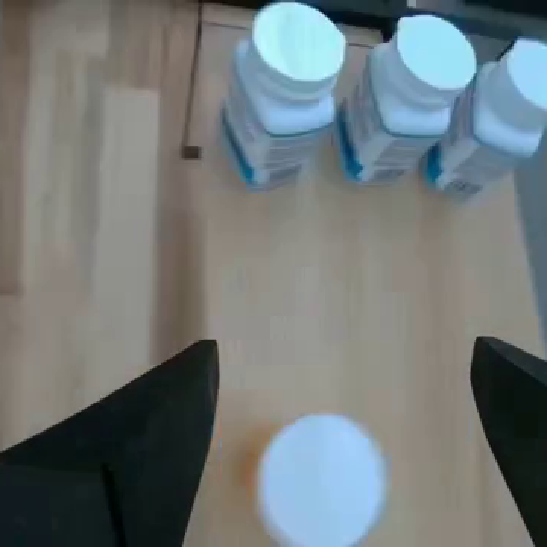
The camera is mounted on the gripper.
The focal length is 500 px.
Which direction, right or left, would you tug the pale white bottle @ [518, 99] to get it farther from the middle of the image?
right

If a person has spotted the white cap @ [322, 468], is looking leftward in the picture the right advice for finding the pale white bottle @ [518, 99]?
no

